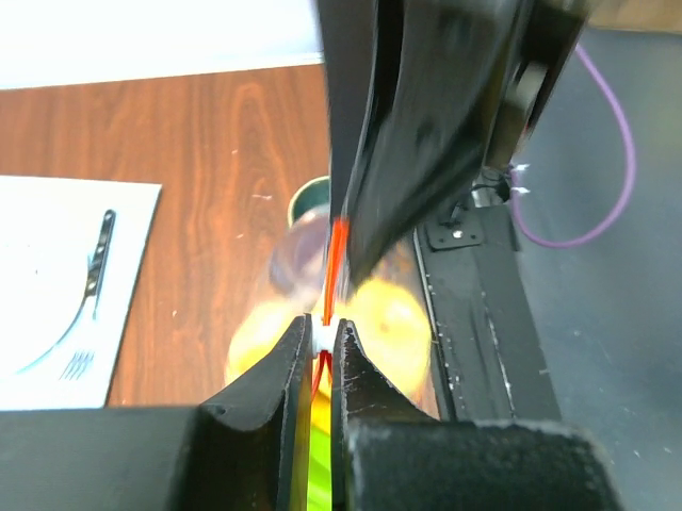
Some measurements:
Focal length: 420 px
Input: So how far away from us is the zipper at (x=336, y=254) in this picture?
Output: Roughly 15.1 cm from the viewpoint.
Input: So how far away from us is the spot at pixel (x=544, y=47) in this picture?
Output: Roughly 12.0 cm from the viewpoint.
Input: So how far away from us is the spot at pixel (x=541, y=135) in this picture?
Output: Roughly 57.8 cm from the viewpoint.
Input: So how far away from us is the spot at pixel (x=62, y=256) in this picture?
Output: Roughly 49.4 cm from the viewpoint.
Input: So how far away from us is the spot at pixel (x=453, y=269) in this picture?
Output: Roughly 50.2 cm from the viewpoint.
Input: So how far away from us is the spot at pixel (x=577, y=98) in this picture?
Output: Roughly 60.6 cm from the viewpoint.
